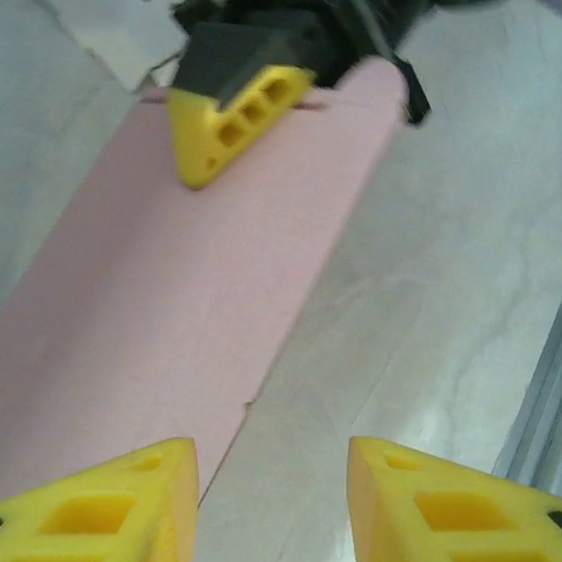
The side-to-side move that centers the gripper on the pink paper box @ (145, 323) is 0.045 m to the left.
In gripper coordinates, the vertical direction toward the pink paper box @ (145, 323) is down.
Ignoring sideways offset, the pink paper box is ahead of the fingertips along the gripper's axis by 0.085 m.
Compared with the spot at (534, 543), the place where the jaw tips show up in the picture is higher.
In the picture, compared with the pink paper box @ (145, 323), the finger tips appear lower.
